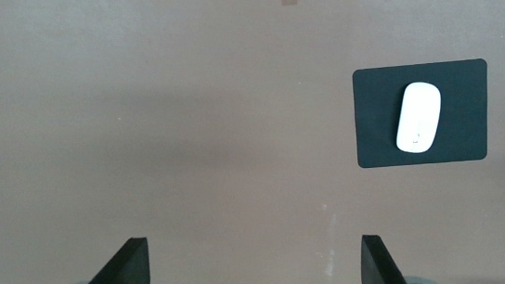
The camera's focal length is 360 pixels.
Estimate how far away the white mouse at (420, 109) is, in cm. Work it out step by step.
Real span ≈ 11.3 cm
Edge pixels: (413, 153), (425, 82)
Span in pixels = √((425 - 413)² + (153 - 82)²) = 72 px
Depth = focal length × real span / span in pixels = 360 × 11.3 / 72 = 56.5 cm
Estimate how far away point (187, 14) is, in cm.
56.8
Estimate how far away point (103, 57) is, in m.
0.59
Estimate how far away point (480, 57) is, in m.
0.56
